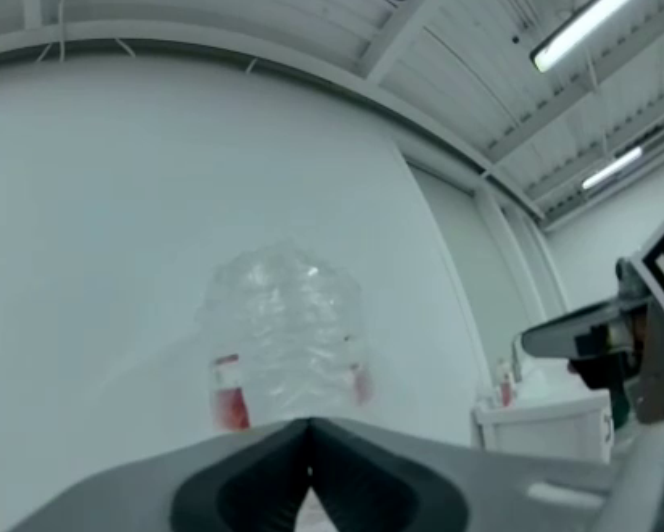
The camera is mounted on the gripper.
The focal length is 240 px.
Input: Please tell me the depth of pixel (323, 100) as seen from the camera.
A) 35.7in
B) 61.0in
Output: B
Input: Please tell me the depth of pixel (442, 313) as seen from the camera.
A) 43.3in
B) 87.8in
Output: A
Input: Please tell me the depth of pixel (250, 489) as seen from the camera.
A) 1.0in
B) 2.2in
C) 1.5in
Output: B
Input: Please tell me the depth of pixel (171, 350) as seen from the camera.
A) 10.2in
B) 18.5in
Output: B
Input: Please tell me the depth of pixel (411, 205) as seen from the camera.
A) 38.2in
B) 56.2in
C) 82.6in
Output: B
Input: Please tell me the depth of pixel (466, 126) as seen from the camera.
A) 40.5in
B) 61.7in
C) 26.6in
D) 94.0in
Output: D
